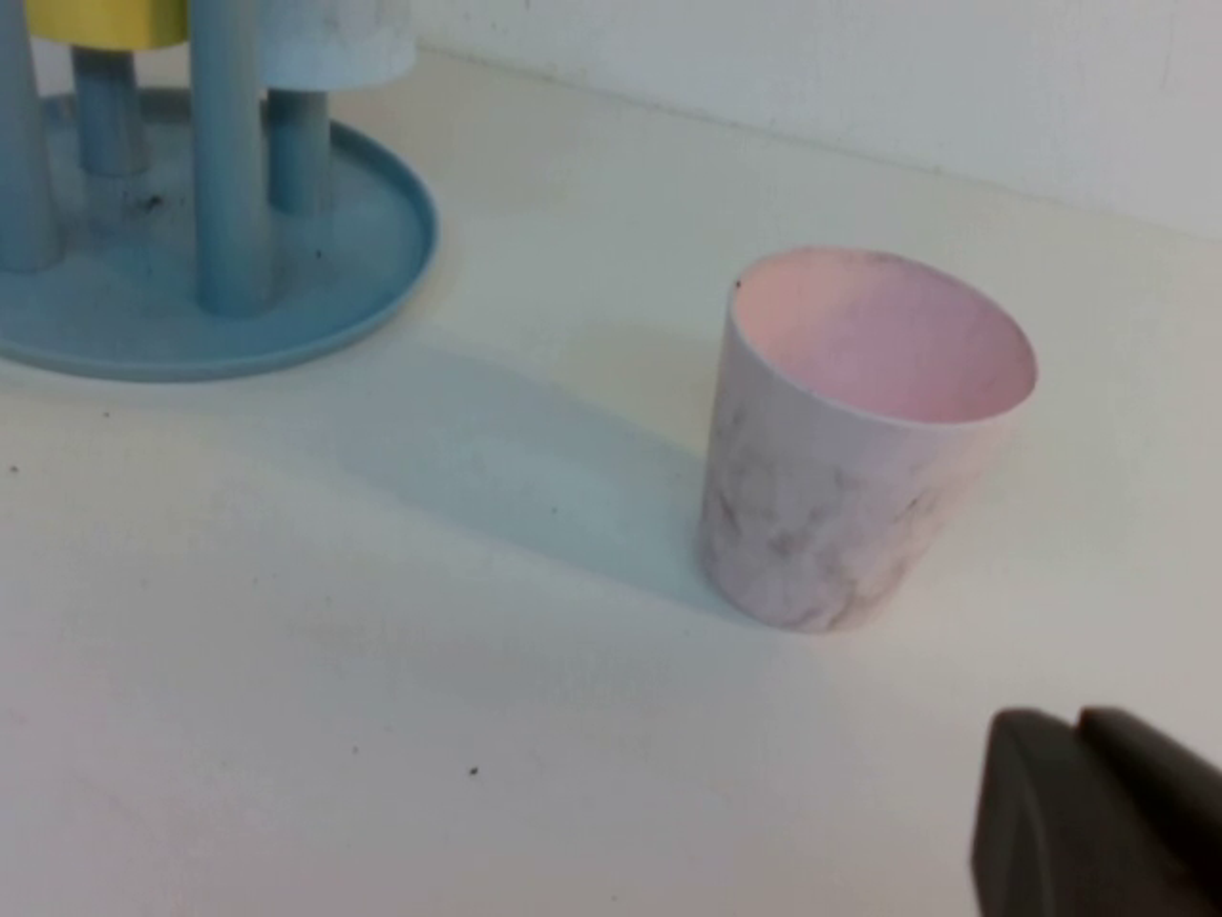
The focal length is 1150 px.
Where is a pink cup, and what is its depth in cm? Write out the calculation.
Position in the image: (875, 377)
Opposite edges: (843, 628), (894, 257)
Span in the image = √((894 − 843)² + (628 − 257)²) = 374 px
True span ≈ 10.8 cm
Depth = focal length × true span ÷ span in the image = 1150 × 10.8 ÷ 374 = 33.2 cm
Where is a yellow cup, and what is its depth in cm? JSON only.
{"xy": [111, 27], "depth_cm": 39.5}
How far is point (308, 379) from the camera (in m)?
0.385
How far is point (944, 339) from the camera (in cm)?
33.4
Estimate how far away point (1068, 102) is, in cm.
55.4
